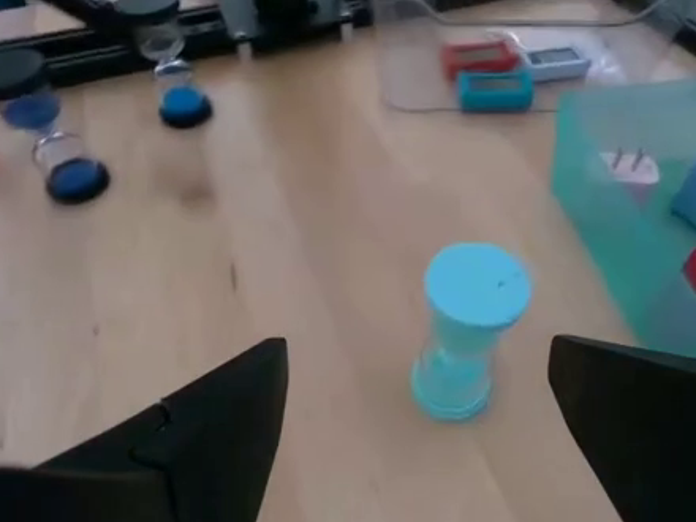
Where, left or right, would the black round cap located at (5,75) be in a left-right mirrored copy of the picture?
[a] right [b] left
[a] right
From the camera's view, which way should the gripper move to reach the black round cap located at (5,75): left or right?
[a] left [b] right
[a] left
